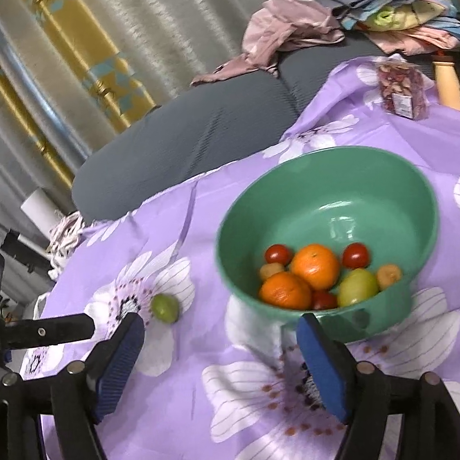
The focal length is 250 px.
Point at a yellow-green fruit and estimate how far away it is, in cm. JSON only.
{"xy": [165, 306], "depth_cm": 29.4}
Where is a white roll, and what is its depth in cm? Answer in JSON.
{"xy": [37, 206], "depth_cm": 103.3}
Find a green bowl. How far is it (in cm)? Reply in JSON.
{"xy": [338, 197], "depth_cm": 27.2}
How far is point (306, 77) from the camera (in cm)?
45.0
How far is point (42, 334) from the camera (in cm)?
12.4
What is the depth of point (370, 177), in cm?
22.9
